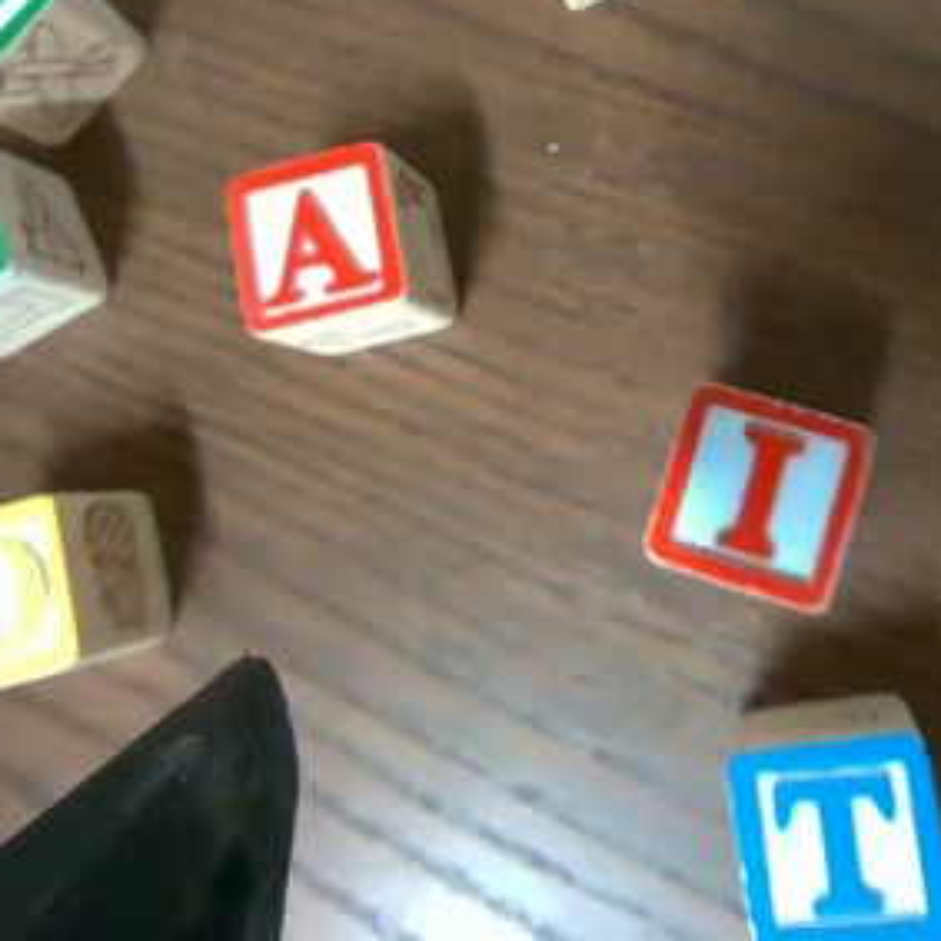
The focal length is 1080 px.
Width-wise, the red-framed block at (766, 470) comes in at 1.2 inches.
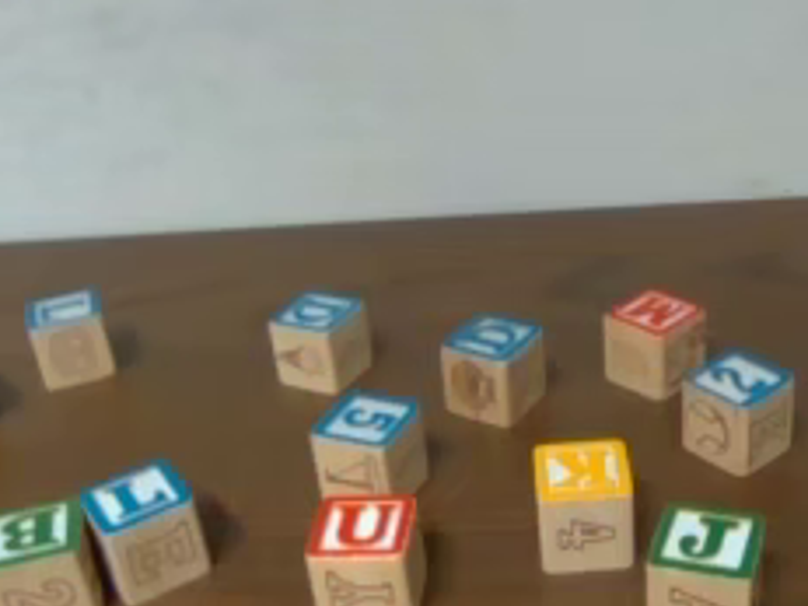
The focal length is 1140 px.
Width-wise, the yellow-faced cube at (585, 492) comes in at 1.1 inches.
